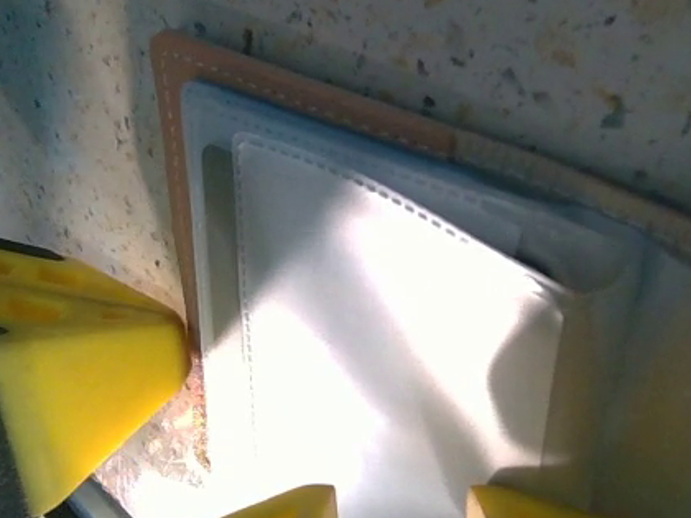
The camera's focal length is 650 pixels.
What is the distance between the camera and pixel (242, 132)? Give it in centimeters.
9.8
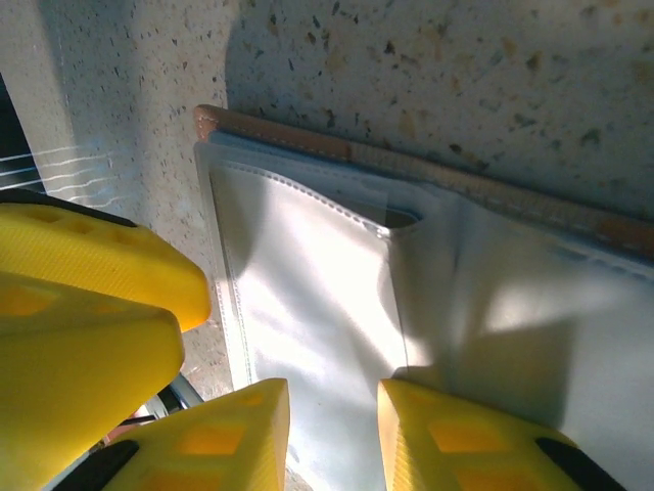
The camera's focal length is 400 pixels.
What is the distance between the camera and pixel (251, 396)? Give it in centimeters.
8.0
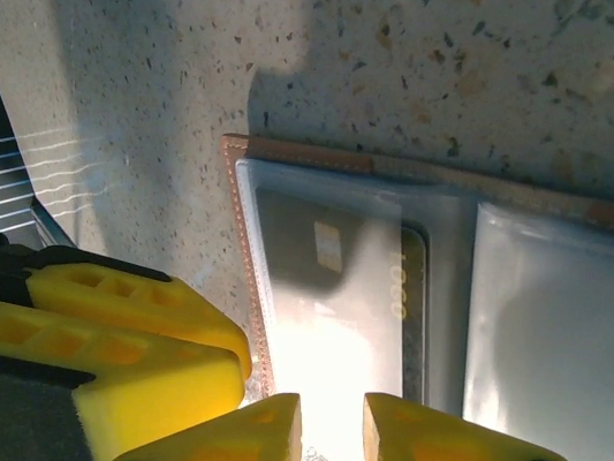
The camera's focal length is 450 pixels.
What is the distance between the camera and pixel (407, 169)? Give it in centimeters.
9.1
